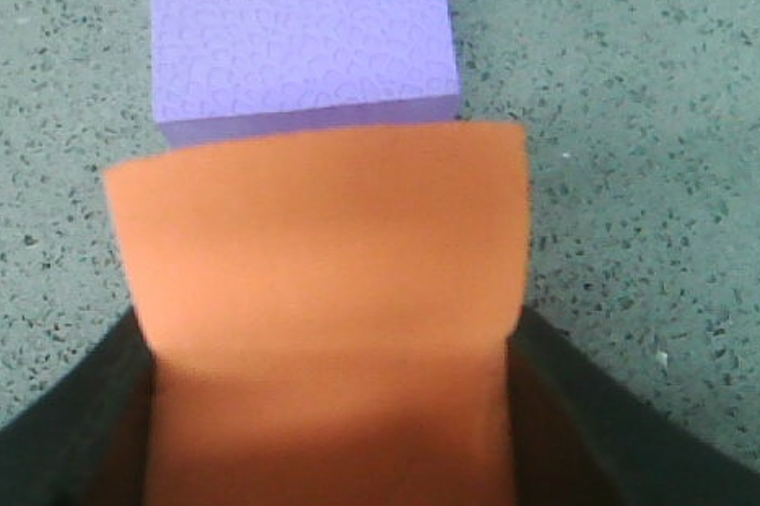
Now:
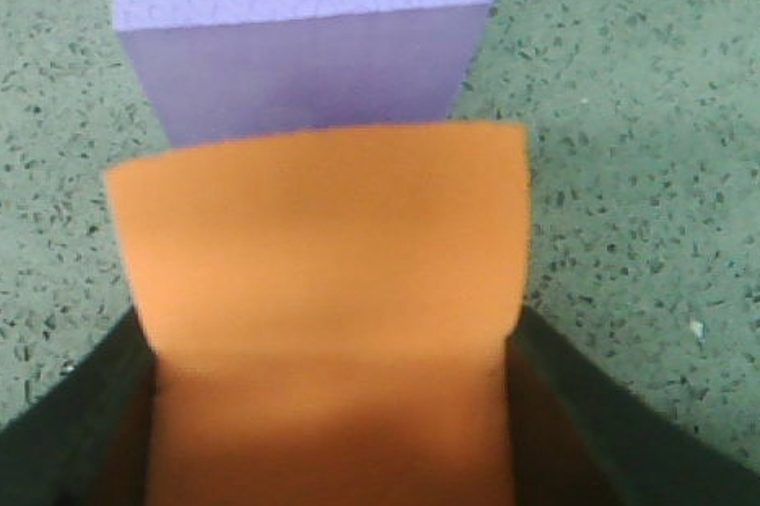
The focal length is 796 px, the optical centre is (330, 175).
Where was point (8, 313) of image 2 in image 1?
[71, 342]
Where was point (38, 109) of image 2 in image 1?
[95, 168]
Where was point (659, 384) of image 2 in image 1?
hidden
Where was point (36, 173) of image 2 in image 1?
[94, 222]
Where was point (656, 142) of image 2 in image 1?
[629, 192]
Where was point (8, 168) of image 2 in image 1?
[71, 218]
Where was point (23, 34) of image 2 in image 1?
[82, 103]
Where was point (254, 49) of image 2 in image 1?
[268, 132]
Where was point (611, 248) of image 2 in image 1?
[586, 287]
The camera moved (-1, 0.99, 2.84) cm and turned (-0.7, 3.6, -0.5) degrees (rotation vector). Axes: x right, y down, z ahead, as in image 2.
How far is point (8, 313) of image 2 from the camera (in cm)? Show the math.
Match in image 1: (71, 342)
Lens distortion: small
Corrected for the turn = (71, 342) rotated by (0.7, -3.6, 0.5) degrees = (14, 333)
Shift in y = 333 − 313 = 20 px
Pixels from centre = 333 − 175 = 158 px
Depth = (focal length × move down − pixels from centre × move ahead) / shift = (796 × 0.99 − 158 × 2.84) / 20 = (788.04 − 448.72) / 20 = 339.32 / 20 = 17.0 cm
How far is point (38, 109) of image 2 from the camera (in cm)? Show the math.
Match in image 1: (95, 168)
Lens distortion: small
Corrected for the turn = (95, 168) rotated by (0.7, -3.6, 0.5) degrees = (40, 156)
Shift in y = 156 − 109 = 47 px
Pixels from centre = 156 − 175 = -19 px
Depth = (focal length × move down − pixels from centre × move ahead) / shift = (796 × 0.99 − (-19) × 2.84) / 47 = (788.04 − (-53.96)) / 47 = 842 / 47 = 17.9 cm
